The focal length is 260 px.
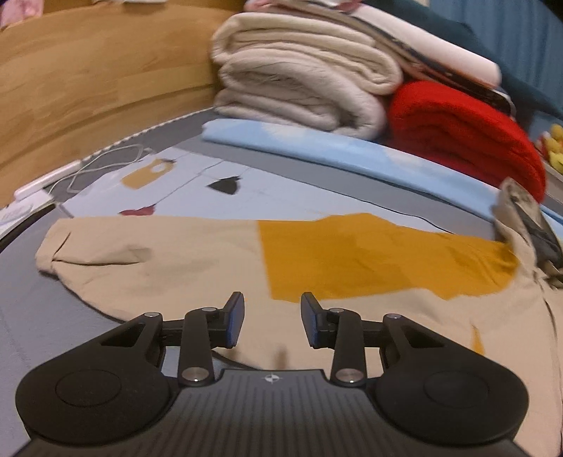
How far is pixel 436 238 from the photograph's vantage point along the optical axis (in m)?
0.342

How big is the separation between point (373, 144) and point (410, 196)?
171 mm

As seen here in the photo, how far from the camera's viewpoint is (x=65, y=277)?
9.74 inches

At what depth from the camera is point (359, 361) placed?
0.065 meters

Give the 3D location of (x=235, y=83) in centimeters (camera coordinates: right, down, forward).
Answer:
(-12.6, -48.2, 71.4)

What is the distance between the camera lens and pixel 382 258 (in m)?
0.279

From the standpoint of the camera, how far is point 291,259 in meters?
0.305

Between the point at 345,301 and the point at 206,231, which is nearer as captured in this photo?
the point at 345,301

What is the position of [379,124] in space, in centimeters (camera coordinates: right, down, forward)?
(27.0, -28.8, 58.6)

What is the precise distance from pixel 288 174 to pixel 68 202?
44.4cm

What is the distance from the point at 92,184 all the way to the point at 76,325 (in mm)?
332

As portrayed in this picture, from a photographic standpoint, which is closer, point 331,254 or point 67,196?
point 331,254

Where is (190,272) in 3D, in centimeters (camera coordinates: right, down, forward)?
(-9.7, 4.3, 28.7)

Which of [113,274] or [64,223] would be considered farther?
[64,223]

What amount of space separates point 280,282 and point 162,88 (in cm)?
69.5

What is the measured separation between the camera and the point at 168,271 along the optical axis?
0.283m

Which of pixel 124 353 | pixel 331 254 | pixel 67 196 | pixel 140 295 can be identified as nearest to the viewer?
pixel 124 353

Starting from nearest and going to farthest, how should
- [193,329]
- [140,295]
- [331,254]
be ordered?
[193,329] → [140,295] → [331,254]

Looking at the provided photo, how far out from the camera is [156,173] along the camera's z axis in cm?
47.2

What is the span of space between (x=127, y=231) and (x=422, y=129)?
2.276ft

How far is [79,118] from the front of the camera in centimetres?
44.8

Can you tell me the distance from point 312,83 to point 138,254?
0.594 m

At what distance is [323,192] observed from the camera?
1.517 ft
